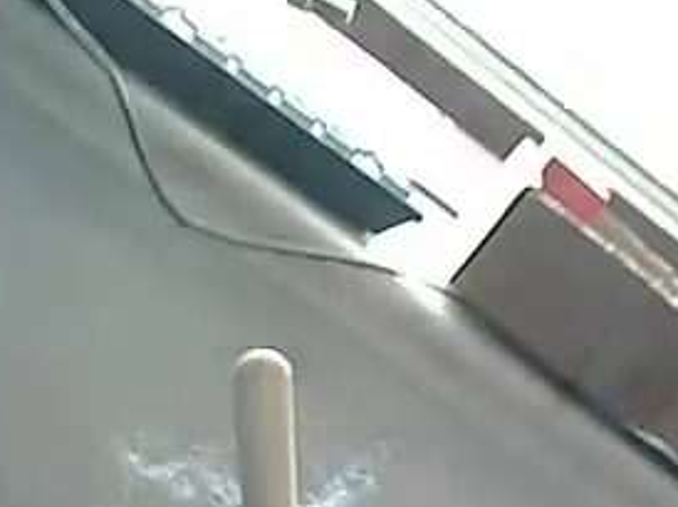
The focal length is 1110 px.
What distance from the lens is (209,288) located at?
0.47 metres

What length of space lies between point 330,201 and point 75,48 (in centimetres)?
11.1

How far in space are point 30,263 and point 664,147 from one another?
1.703 feet

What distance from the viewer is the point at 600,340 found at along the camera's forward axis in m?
0.44

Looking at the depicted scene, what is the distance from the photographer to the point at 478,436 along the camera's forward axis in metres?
0.47

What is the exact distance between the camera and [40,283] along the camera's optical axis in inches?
18.48

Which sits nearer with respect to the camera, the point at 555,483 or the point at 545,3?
the point at 555,483

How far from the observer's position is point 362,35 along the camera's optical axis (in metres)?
0.80

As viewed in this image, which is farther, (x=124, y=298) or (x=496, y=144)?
(x=496, y=144)

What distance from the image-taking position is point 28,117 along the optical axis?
0.45 meters

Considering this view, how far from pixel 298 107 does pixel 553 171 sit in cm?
12.5

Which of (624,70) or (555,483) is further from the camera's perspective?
(624,70)

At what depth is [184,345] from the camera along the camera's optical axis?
0.47 m

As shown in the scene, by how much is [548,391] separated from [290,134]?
144mm

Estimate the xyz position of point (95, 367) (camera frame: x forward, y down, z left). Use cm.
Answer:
(47.7, 4.9, 10.5)

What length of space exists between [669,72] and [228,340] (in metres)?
0.46

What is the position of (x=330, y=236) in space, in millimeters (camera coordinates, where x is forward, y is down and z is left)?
(434, -7, 3)

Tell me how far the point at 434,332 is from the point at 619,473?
9.7cm

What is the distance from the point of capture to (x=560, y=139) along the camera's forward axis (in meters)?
0.82

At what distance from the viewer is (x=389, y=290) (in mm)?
438

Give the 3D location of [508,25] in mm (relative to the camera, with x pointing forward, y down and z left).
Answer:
(818, -159, -120)
